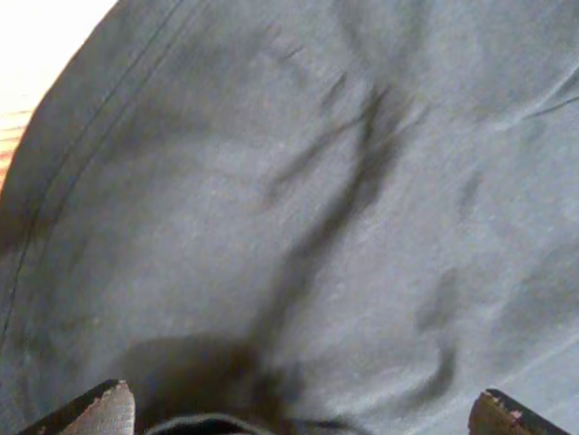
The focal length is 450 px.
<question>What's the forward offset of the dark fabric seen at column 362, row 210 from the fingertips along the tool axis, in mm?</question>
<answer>98</answer>
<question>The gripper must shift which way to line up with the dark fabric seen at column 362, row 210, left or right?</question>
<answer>right</answer>
